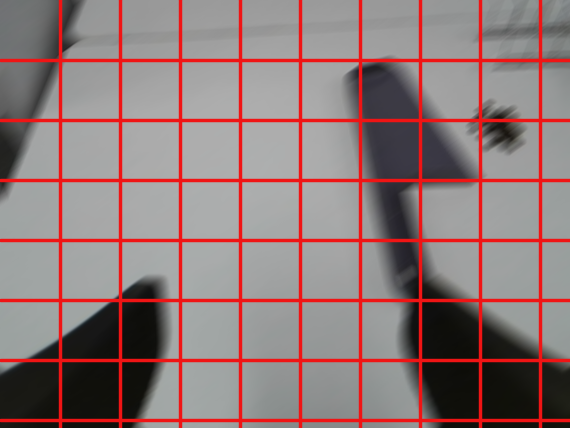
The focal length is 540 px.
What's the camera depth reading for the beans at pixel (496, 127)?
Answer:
Roughly 59.1 cm from the viewpoint.
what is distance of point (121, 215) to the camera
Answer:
Depth: 53.0 cm.
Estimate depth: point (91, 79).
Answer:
It's roughly 67.7 cm from the lens.
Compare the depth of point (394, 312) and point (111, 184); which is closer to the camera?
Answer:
Point (394, 312) sits closer.
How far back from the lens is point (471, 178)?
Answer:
54.8 cm, roughly.
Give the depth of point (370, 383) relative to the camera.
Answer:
About 41.3 cm.
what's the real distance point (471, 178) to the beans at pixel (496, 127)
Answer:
roughly 8.3 cm
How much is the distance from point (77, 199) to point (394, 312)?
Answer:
About 32.8 cm apart.
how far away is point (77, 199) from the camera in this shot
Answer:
Depth: 54.6 cm.
